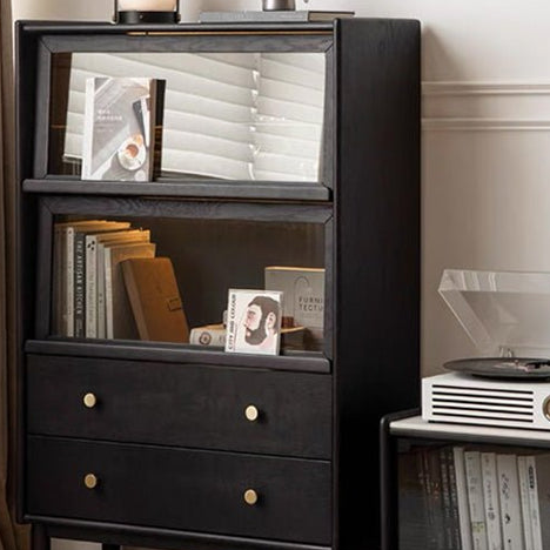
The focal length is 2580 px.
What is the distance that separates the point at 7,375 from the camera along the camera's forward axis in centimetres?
692

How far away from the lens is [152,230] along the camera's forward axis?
6.10m

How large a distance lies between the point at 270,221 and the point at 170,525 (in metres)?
0.78

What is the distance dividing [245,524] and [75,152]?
1.03 meters

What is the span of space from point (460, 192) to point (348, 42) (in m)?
0.63

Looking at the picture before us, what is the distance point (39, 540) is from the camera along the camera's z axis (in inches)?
251

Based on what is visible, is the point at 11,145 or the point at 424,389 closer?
the point at 424,389

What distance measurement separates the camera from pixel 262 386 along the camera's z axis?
580cm

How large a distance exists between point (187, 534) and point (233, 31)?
1173 mm

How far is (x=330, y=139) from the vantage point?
560 cm

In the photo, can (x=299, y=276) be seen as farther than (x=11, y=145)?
No

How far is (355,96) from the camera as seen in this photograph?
5.69m

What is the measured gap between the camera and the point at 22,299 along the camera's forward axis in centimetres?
631

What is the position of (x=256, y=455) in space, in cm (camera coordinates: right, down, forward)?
(-4, 41, 582)

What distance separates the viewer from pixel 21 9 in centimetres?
712

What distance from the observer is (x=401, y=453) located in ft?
18.2

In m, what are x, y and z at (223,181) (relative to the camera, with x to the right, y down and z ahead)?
(-0.12, -0.21, 5.85)

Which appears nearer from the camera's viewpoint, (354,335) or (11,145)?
(354,335)

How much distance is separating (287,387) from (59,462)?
808 millimetres

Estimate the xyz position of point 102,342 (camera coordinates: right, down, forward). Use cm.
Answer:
(-41, 16, 619)

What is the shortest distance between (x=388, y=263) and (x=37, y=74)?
103 centimetres
